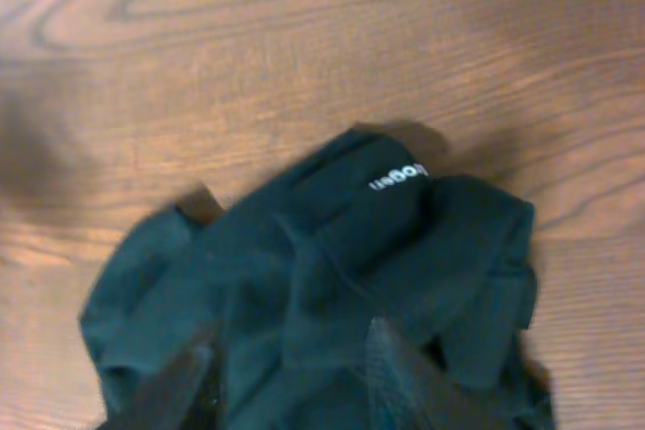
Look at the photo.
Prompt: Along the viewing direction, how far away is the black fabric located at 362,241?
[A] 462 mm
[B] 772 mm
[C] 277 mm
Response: C

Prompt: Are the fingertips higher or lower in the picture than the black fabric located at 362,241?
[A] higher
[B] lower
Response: B

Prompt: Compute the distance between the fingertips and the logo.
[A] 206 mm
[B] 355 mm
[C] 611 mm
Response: A

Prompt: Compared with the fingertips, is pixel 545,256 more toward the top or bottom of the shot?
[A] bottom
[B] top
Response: B

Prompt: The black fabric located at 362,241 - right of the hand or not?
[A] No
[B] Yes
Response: B

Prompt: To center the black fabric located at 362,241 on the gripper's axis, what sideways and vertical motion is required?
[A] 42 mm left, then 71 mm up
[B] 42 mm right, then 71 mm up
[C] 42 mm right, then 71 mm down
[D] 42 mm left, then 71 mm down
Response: C

